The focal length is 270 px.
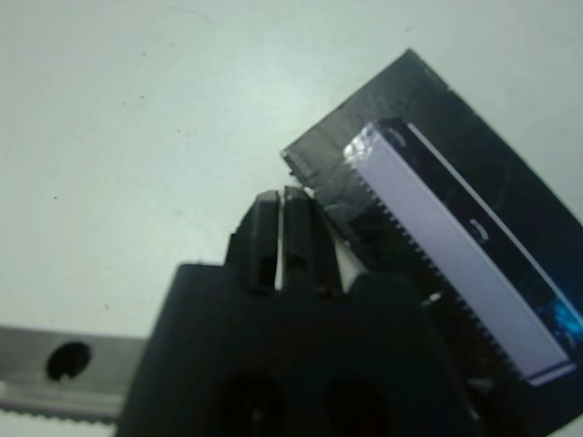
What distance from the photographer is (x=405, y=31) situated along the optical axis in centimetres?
11.3

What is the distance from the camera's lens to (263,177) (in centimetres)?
12.4

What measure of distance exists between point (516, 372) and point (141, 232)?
0.508ft

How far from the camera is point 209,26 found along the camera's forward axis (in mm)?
137

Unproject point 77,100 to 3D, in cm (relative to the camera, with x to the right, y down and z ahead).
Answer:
(-11.8, -7.1, 15.6)

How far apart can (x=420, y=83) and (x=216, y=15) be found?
113 millimetres

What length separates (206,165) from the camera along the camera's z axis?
132mm

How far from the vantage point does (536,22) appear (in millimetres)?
101

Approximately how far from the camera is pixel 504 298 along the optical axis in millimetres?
72

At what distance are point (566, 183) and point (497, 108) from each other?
0.037 metres

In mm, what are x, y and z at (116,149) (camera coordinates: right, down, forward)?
(-89, -39, 147)

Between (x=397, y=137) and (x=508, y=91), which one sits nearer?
(x=397, y=137)

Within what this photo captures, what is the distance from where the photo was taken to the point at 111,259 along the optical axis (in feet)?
0.468

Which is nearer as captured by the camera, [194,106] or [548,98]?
[548,98]

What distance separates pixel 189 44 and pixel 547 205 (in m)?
0.163

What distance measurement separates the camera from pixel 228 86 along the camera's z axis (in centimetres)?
13.2

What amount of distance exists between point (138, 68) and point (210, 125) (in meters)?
0.058

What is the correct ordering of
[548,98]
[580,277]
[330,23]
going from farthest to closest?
[330,23], [548,98], [580,277]

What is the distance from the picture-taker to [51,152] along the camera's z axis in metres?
0.159

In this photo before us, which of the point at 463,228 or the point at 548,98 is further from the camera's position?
the point at 548,98

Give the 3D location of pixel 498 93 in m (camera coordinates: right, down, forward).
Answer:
(0.086, -0.050, 0.103)

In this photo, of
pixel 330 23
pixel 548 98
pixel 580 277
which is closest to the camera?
pixel 580 277

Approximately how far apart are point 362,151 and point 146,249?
0.114 metres
